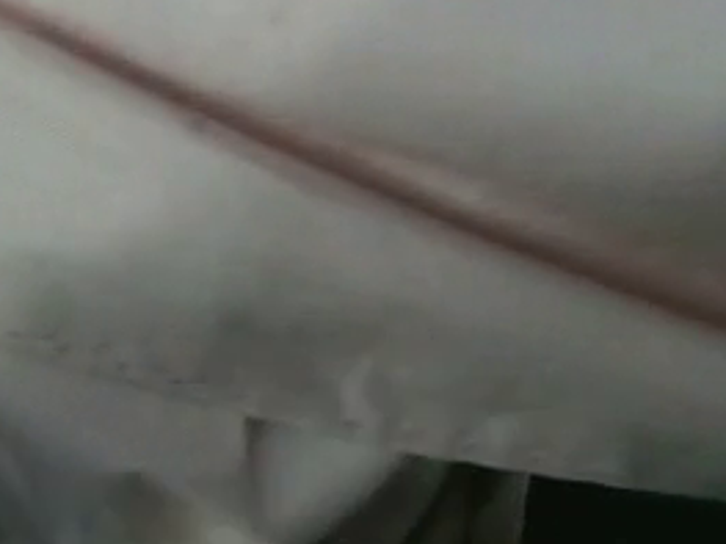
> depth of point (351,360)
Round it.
4 inches
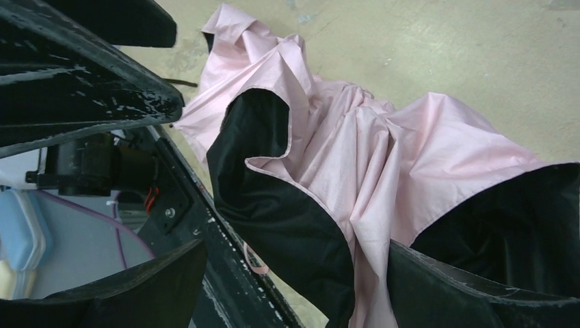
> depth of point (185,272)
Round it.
5 inches
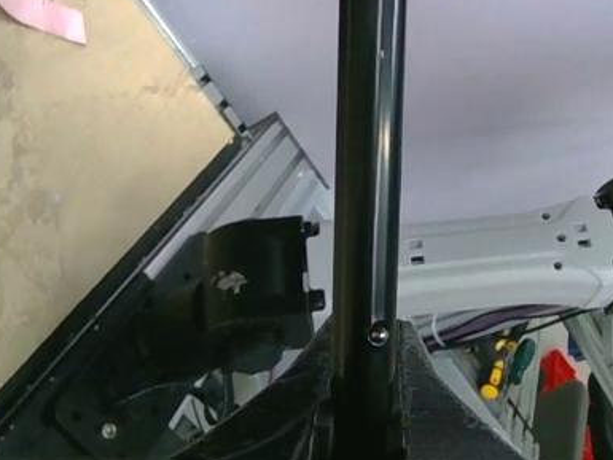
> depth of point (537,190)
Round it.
26 inches
